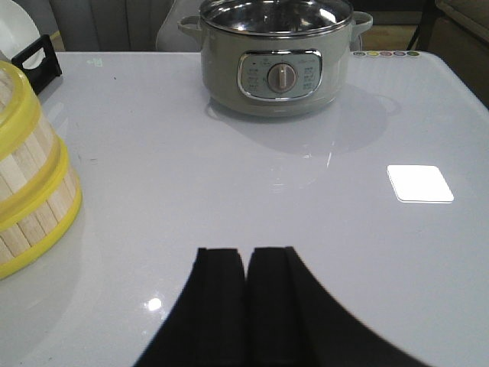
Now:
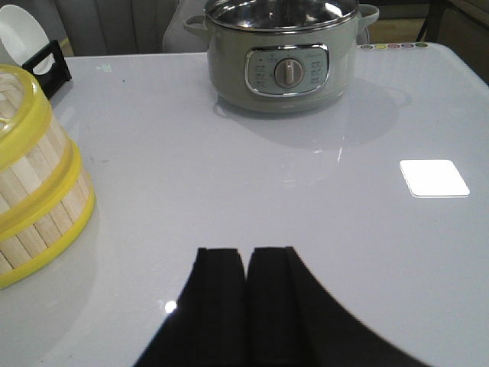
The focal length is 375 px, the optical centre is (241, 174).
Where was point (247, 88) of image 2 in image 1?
[239, 91]
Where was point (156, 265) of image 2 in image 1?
[142, 268]
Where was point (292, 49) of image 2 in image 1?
[286, 54]
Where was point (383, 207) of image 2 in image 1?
[370, 215]
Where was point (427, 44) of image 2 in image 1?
[419, 53]
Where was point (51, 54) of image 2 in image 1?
[42, 49]
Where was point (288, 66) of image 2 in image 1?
[281, 70]
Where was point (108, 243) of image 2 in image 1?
[94, 244]
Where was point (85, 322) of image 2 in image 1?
[67, 324]
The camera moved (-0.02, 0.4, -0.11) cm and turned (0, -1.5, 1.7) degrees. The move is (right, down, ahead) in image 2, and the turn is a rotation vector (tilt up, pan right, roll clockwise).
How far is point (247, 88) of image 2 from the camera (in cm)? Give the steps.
Same point in image 1: (239, 91)
Lens distortion: small
With the camera's turn undone = (239, 91) rotated by (0, 1.5, -1.7) degrees = (246, 91)
Parallax in y = 91 - 88 = 3 px, too small to triangulate
Depth ≈ 56.4 cm
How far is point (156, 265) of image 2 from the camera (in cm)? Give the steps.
Same point in image 1: (142, 268)
Lens distortion: small
With the camera's turn undone = (142, 268) rotated by (0, 1.5, -1.7) degrees = (155, 270)
Parallax in y = 270 - 265 = 5 px, too small to triangulate
Depth ≈ 39.0 cm
